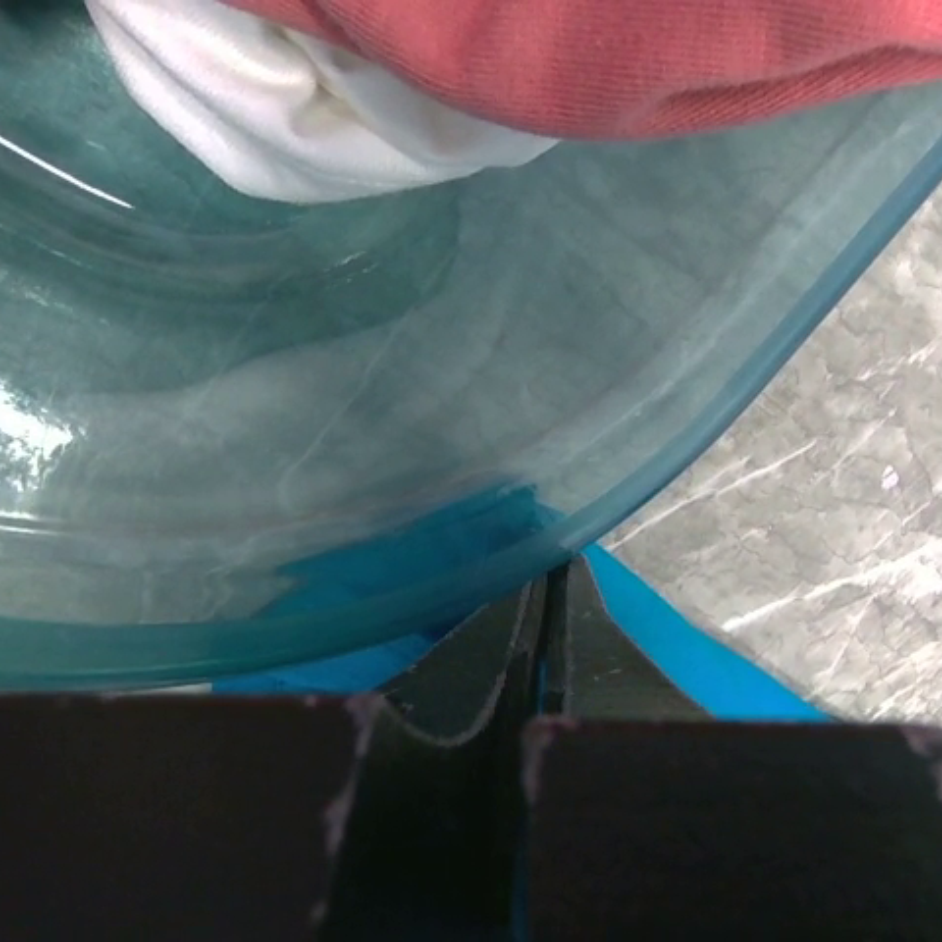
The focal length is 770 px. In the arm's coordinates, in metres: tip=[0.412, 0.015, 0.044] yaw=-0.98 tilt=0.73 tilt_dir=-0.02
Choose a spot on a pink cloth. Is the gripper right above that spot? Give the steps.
Pink cloth: at (544, 67)
Where the gripper would land: (501, 516)
Error right in the image ≈ -0.019 m (measured in the arm's xy plane; from this camera angle, the point appears right of the landing spot)
Error up in the image ≈ 0.079 m
Image right, in the arm's axes = (cos(yaw), sin(yaw)) = (cos(-0.98), sin(-0.98)) = (0.557, -0.830)
Image up, in the arm's axes = (-sin(yaw), cos(yaw)) = (0.830, 0.557)
Move = error right × image right + error up × image up = -0.019 × (0.557, -0.830) + 0.079 × (0.830, 0.557) = (0.055, 0.060) m
Goal = tip + move = (0.412, 0.015) + (0.055, 0.060) = (0.467, 0.075) m
Distance to move = √(0.055² + 0.060²) = 0.081 m
Lined up (within 0.02 m)? 0.081 ≥ 0.02, so no
